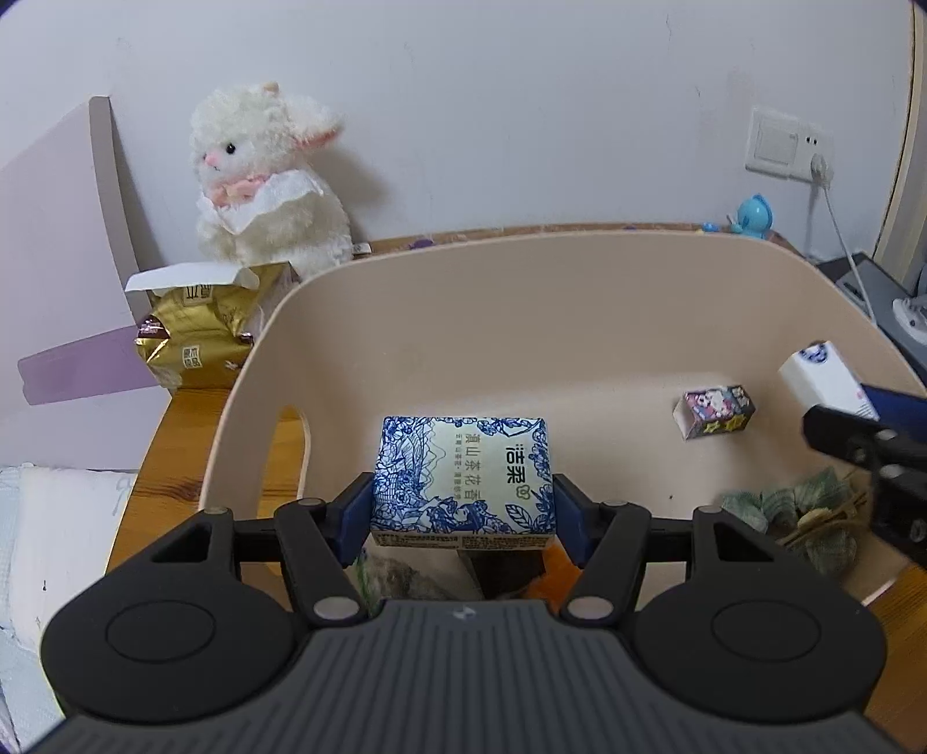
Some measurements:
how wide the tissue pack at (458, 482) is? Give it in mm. 60
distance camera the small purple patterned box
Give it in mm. 237
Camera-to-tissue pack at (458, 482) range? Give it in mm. 140
